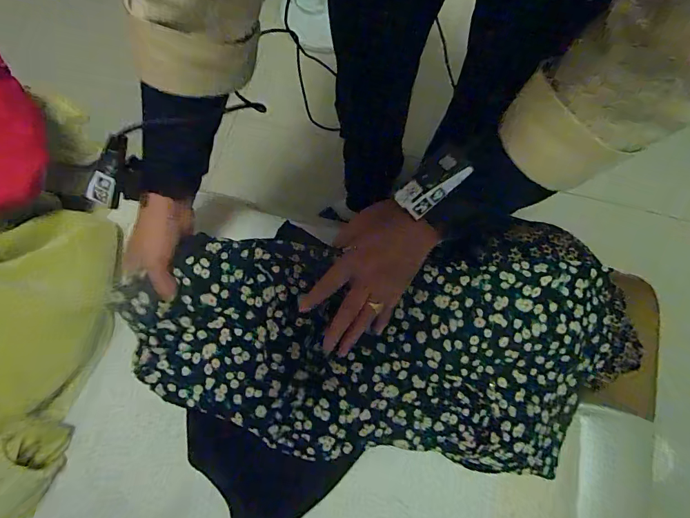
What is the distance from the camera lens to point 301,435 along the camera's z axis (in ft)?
1.438

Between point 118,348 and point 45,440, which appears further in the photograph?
point 118,348

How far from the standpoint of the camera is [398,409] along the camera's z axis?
473 millimetres

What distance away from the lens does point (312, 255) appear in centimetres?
47.8

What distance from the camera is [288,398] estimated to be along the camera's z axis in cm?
42.8

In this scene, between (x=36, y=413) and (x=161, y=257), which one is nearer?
(x=161, y=257)

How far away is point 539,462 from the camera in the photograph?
49.6 cm

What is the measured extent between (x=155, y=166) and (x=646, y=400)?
0.726 meters

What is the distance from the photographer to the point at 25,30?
4.326ft

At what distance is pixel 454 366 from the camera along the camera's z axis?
47.2 cm

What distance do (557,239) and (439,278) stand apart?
174 millimetres

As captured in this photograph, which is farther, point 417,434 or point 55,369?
point 55,369

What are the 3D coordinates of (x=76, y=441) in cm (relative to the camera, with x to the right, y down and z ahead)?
(-35.2, 24.0, 53.6)

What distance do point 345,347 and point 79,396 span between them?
0.386 m

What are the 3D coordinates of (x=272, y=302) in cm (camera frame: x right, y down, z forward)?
(-8.4, 5.1, 47.2)

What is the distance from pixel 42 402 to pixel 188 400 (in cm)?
21.9

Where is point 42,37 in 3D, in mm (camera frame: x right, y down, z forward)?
(-1011, -740, 1364)

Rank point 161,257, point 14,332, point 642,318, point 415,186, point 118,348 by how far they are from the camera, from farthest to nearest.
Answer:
point 642,318, point 118,348, point 14,332, point 161,257, point 415,186

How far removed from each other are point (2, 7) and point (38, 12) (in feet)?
0.302

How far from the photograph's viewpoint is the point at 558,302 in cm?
47.4

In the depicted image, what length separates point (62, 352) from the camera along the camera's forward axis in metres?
0.536

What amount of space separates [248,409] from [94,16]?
172.6 cm

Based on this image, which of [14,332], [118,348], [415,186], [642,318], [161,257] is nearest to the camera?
[415,186]
